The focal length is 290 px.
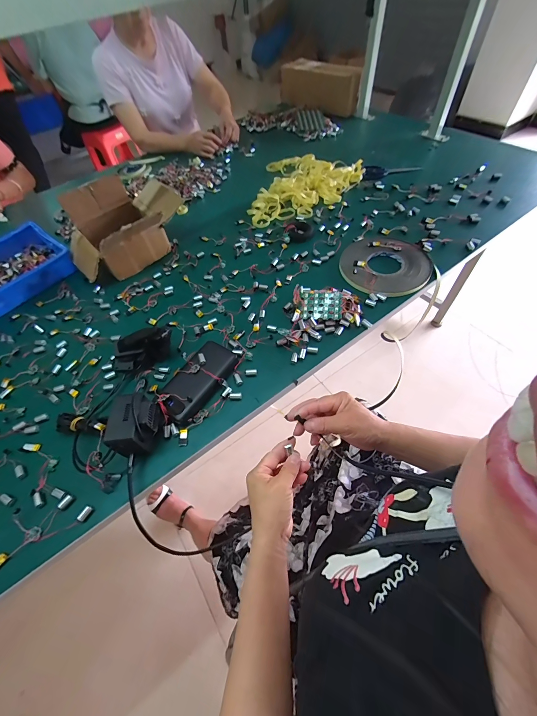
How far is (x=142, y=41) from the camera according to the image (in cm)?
92.6

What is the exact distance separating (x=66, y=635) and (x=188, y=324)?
3.282 feet

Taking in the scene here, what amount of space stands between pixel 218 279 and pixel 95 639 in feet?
3.668

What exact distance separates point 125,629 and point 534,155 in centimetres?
194.0

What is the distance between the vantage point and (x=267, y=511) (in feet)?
1.108

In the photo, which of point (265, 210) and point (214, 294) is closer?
point (214, 294)

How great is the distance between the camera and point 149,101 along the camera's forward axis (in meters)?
1.032

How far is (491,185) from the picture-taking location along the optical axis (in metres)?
0.787

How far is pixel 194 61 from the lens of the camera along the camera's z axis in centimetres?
103.9

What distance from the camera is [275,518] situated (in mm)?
336

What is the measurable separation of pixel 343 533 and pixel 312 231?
0.654 meters

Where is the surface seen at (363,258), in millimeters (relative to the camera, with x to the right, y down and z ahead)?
(218, -233, 666)

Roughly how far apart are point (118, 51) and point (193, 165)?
42.8 centimetres

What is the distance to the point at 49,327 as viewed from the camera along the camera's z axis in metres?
0.628

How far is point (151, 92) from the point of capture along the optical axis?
1.018 m

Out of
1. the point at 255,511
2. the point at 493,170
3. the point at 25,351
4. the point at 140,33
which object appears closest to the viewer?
the point at 255,511

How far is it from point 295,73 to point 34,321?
1.359 metres

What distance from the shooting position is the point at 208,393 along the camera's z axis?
0.497m

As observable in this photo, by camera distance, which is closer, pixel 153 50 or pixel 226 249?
pixel 226 249

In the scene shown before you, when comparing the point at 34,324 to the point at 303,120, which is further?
the point at 303,120

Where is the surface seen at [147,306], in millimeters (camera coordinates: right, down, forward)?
(-276, -118, 645)

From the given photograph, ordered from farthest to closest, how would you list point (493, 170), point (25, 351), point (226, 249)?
point (493, 170), point (226, 249), point (25, 351)

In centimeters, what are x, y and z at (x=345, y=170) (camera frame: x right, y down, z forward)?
(22.6, -55.3, 83.5)
